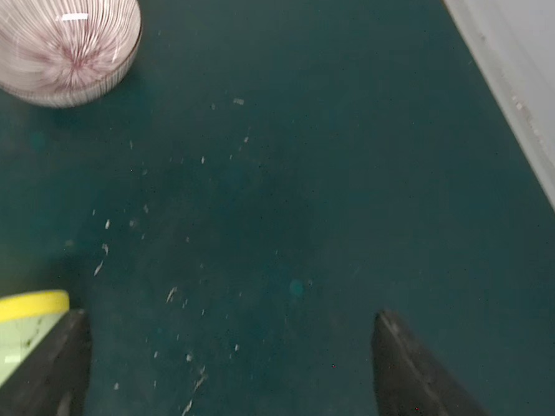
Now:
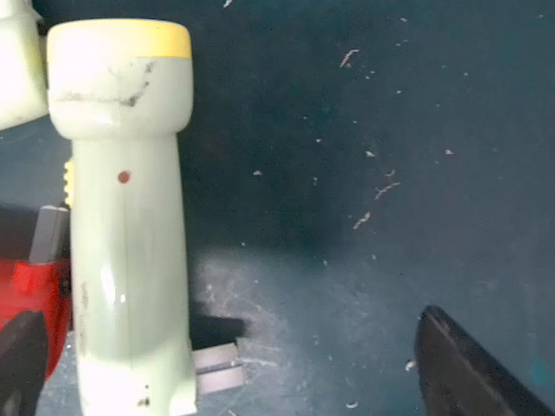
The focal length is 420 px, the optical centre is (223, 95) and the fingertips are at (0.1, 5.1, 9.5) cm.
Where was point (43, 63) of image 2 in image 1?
out of view
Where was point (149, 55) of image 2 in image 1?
[41, 312]
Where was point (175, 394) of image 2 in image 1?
out of view
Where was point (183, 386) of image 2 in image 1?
out of view
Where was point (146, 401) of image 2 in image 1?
out of view
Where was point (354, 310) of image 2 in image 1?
out of view
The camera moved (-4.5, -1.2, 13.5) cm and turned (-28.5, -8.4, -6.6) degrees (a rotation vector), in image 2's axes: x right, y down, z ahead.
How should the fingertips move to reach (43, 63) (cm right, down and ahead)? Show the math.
Same point in image 1: out of view, so can't triangulate
Estimated depth ≈ 14.3 cm
Right of the camera = (x - centre x) · depth / focal length = (43 - 223) · 14.3 / 420 = -6.1 cm
Down from the camera = (y - centre y) · depth / focal length = (63 - 95) · 14.3 / 420 = -1.1 cm
Offset = (right, down, depth) - fingertips = (-6.1, -1.1, 14.3) - (0.1, 5.1, 9.5) = (-6.2, -6.2, 4.8) cm
Between the fingers? no
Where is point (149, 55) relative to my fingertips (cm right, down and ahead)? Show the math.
Same point in image 1: (41, 312)
Lens distortion: small, but non-square pixels can throw off triangulation
Estimated depth ≈ 13.1 cm
Right of the camera = (x - centre x) · depth / focal length = (149 - 223) · 13.1 / 420 = -2.3 cm
Down from the camera = (y - centre y) · depth / focal length = (55 - 95) · 13.1 / 420 = -1.2 cm
Offset = (right, down, depth) - fingertips = (-2.3, -1.2, 13.1) - (0.1, 5.1, 9.5) = (-2.4, -6.3, 3.6) cm
Between the fingers? no
